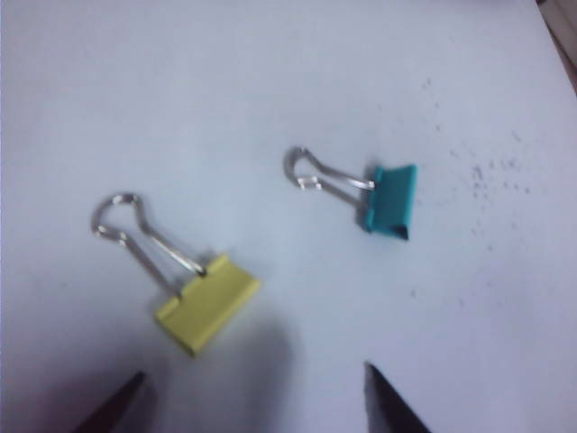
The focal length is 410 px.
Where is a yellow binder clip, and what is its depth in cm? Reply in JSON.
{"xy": [201, 307], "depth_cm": 11.2}
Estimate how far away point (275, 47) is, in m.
0.162
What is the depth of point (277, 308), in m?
0.127
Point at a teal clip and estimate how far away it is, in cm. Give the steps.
Position in the image: (388, 207)
Edge pixels: (296, 184), (412, 202)
Apparent size = sqrt((412 - 296)^2 + (202 - 184)^2) = 117 px
Actual size ≈ 4.1 cm
Distance from the camera = focal length * actual size / apparent size = 410 * 4.1 / 117 = 14.4 cm
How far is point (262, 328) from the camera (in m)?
0.123
